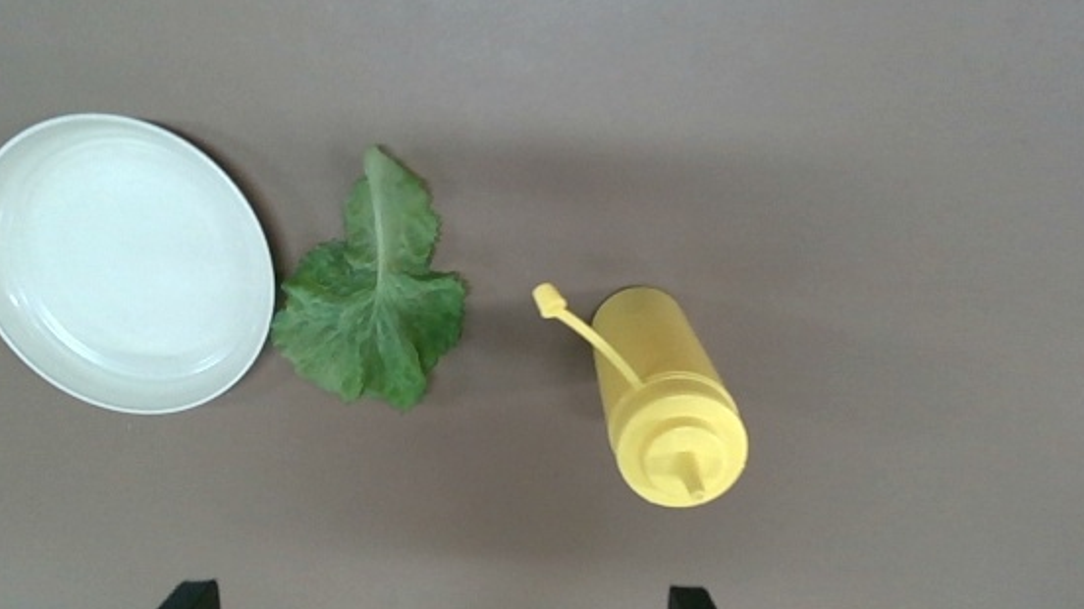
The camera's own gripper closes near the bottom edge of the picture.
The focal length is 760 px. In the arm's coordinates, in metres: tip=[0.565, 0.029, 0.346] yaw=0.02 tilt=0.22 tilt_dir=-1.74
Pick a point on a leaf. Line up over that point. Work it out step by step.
Leaf: at (368, 321)
Where the gripper would land: (500, 248)
Offset right in the image ≈ -0.085 m
Offset up in the image ≈ -0.042 m
Image right, in the arm's axes = (cos(yaw), sin(yaw)) = (cos(0.02), sin(0.02)) = (1.000, 0.020)
Image up, in the arm's axes = (-sin(yaw), cos(yaw)) = (-0.020, 1.000)
Move = offset right × image right + offset up × image up = -0.085 × (1.000, 0.020) + (-0.042) × (-0.020, 1.000) = (-0.084, -0.044) m
Target = tip + move = (0.565, 0.029) + (-0.084, -0.044) = (0.481, -0.015) m
Distance to move = √((-0.084)² + (-0.044)²) = 0.095 m
Lined up to begin with (within 0.02 m)? 0.095 ≥ 0.02, so no
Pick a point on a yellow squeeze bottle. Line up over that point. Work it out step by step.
Yellow squeeze bottle: at (674, 423)
Where the gripper would land: (500, 248)
Offset right in the image ≈ 0.084 m
Offset up in the image ≈ -0.043 m
Image right, in the arm's axes = (cos(yaw), sin(yaw)) = (cos(0.02), sin(0.02)) = (1.000, 0.020)
Image up, in the arm's axes = (-sin(yaw), cos(yaw)) = (-0.020, 1.000)
Move = offset right × image right + offset up × image up = 0.084 × (1.000, 0.020) + (-0.043) × (-0.020, 1.000) = (0.085, -0.041) m
Target = tip + move = (0.565, 0.029) + (0.085, -0.041) = (0.650, -0.012) m
Distance to move = √(0.085² + (-0.041)²) = 0.094 m
Lined up to begin with (within 0.02 m)? 0.094 ≥ 0.02, so no
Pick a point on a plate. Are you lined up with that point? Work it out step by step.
Plate: at (118, 252)
Where the gripper would land: (500, 248)
Offset right in the image ≈ -0.252 m
Offset up in the image ≈ 0.000 m
Image right, in the arm's axes = (cos(yaw), sin(yaw)) = (cos(0.02), sin(0.02)) = (1.000, 0.020)
Image up, in the arm's axes = (-sin(yaw), cos(yaw)) = (-0.020, 1.000)
Move = offset right × image right + offset up × image up = -0.252 × (1.000, 0.020) + 0.000 × (-0.020, 1.000) = (-0.252, -0.005) m
Target = tip + move = (0.565, 0.029) + (-0.252, -0.005) = (0.313, 0.024) m
Distance to move = √((-0.252)² + (-0.005)²) = 0.252 m
Lined up (within 0.02 m)? 0.252 ≥ 0.02, so no
